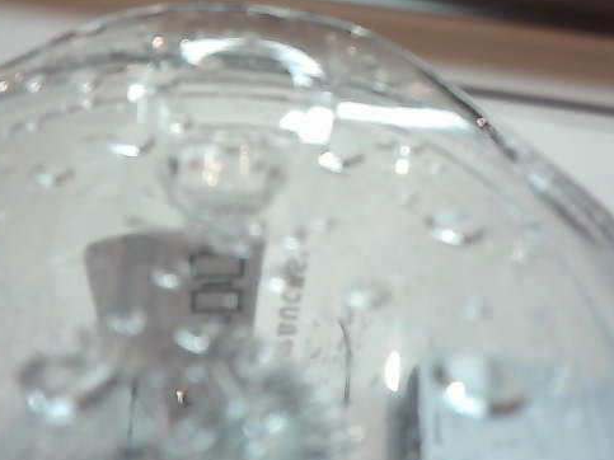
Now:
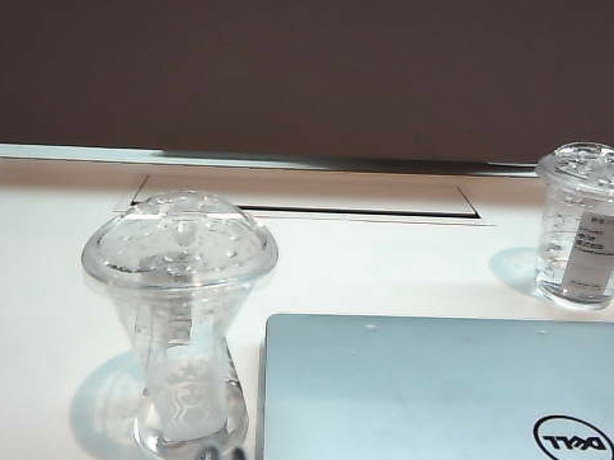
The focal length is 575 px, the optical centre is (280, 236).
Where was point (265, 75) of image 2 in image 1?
out of view
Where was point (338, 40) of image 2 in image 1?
out of view
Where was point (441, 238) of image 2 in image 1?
out of view
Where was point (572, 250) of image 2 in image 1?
out of view
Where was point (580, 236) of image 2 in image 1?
out of view
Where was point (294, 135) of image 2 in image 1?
out of view
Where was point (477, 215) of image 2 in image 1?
out of view
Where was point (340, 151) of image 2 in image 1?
out of view
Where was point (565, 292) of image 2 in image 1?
out of view
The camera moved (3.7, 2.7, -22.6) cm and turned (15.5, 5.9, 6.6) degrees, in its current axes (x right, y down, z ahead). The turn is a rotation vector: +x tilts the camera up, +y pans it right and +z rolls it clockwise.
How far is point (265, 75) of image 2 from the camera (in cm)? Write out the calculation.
In image 1: out of view, so can't triangulate
Depth by eye ≈ 68.3 cm
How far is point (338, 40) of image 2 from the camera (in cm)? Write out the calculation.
In image 1: out of view, so can't triangulate
Depth by eye ≈ 66.0 cm
